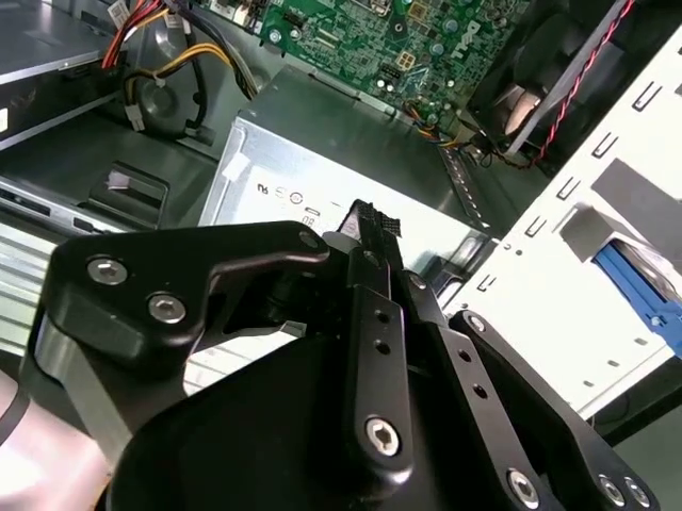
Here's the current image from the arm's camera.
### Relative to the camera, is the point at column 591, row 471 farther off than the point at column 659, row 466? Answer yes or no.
No

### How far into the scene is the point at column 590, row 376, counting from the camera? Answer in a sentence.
It's roughly 19.5 in from the lens.

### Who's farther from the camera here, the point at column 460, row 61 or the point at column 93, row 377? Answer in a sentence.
I'd go with the point at column 460, row 61.

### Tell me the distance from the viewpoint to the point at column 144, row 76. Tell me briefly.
Close to 11.4 in.

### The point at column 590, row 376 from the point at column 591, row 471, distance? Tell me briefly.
About 19.6 in apart.

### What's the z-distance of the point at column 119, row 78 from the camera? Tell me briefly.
About 12.3 in from the camera.

